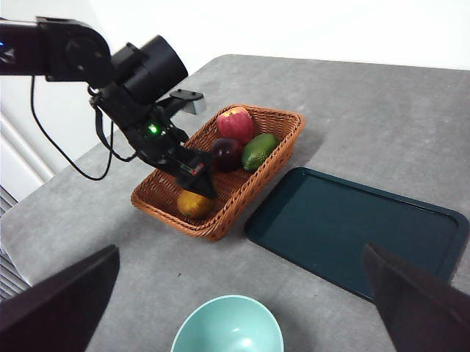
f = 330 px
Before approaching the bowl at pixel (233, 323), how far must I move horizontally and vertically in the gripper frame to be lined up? It's 9 millimeters left and 233 millimeters down.
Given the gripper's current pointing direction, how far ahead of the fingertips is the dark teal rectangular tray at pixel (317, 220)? Roughly 323 millimeters ahead of the tips.
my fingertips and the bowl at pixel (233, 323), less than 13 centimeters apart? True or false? False
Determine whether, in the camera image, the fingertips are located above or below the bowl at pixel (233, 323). The fingertips appear above the bowl at pixel (233, 323) in the camera image.
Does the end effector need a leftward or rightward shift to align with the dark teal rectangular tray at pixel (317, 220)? right
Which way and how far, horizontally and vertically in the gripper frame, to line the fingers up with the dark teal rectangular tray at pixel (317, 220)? You'd move 112 millimeters right and 165 millimeters down.
